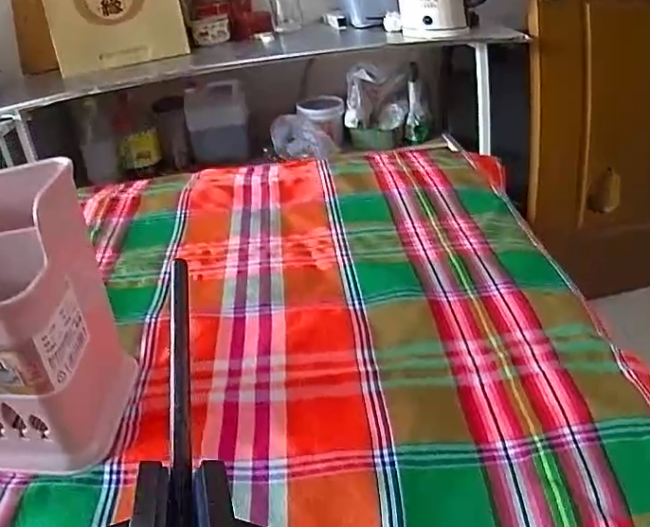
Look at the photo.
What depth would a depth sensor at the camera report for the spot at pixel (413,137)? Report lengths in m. About 1.54 metres from the camera.
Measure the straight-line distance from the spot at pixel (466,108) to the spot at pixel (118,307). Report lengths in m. Around 1.27 metres, point to point.
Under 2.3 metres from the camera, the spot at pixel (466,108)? Yes.
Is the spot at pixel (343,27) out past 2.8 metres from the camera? No.
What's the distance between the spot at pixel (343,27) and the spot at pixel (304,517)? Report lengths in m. I get 1.31 metres.
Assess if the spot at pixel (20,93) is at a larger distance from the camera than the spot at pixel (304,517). Yes.
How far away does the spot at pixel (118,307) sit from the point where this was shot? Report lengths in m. About 0.40 metres.
